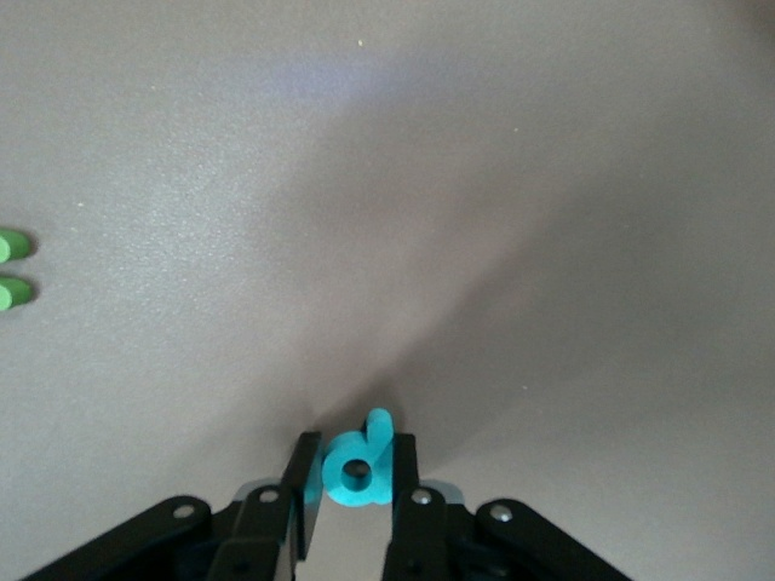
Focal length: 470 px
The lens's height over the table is 15 centimetres.
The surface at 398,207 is 0 centimetres above the table.
